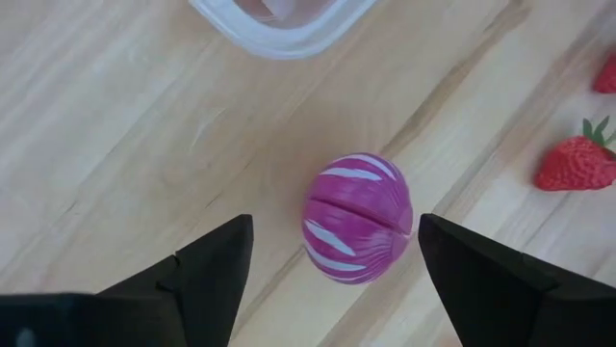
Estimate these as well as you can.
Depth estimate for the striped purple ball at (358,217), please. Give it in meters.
Somewhere near 0.112 m.
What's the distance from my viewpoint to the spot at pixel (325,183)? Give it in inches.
Looks like 4.7 in.
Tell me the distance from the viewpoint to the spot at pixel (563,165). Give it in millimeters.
Looks like 172 mm.
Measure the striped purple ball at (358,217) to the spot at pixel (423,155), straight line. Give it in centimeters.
7.5 cm
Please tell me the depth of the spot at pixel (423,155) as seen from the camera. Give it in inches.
It's roughly 6.6 in from the lens.
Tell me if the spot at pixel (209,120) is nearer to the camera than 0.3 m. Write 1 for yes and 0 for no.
1
